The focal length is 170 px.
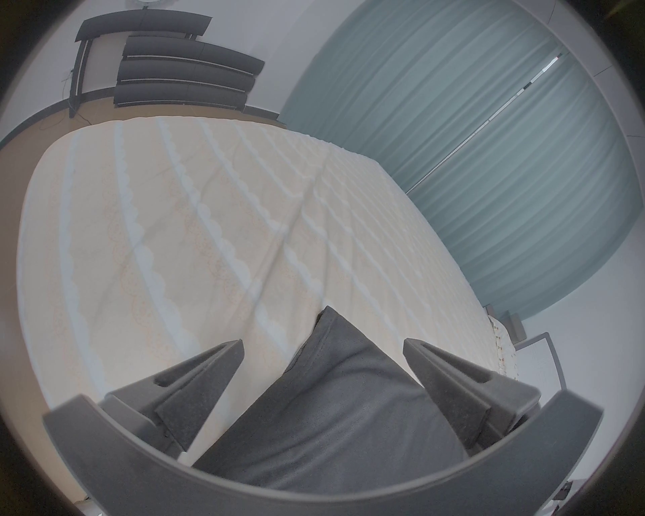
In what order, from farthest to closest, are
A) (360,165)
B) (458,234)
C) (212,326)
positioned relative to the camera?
(458,234), (360,165), (212,326)

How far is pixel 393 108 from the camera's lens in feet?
3.583

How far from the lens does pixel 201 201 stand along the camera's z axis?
0.177 m

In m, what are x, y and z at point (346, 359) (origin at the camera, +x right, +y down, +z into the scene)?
(0.027, 0.106, 0.167)

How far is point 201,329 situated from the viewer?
0.118 metres

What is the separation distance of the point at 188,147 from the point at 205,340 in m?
0.274

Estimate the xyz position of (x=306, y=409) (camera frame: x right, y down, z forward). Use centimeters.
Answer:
(-1.2, 13.2, 12.3)

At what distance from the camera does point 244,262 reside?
17.4 centimetres

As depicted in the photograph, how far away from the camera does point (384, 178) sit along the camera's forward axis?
2.901ft

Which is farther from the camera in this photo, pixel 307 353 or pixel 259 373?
pixel 307 353

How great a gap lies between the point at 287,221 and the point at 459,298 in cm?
78.9

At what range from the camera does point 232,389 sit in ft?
0.355

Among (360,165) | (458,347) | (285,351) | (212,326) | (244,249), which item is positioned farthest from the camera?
(360,165)

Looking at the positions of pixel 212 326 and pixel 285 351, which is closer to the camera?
pixel 212 326

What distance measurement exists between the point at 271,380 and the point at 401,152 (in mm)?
1615

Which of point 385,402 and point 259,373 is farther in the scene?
point 385,402

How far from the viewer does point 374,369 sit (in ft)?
0.602

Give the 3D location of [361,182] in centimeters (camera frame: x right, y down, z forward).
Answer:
(14.4, -26.8, 57.6)

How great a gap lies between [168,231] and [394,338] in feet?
1.075

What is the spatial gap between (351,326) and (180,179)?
0.277 metres

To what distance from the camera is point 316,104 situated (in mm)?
1413

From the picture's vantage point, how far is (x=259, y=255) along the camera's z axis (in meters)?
0.189

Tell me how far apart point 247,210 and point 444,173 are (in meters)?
1.508
